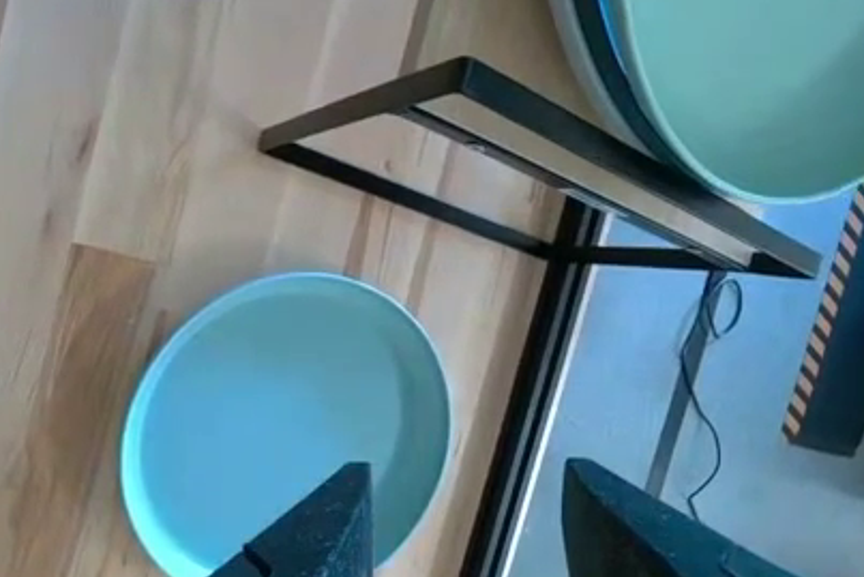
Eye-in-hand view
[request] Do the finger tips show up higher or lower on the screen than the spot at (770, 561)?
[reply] The finger tips are higher in the picture.
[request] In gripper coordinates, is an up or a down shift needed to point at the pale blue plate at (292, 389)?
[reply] Go down.
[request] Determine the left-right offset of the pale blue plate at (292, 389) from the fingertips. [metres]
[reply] Close to 0.074 metres left.
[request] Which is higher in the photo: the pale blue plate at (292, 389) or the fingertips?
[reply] In the photo, the pale blue plate at (292, 389) appears higher than the fingertips.
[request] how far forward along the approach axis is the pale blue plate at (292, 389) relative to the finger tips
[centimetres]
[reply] 26.0 centimetres along the approach axis.
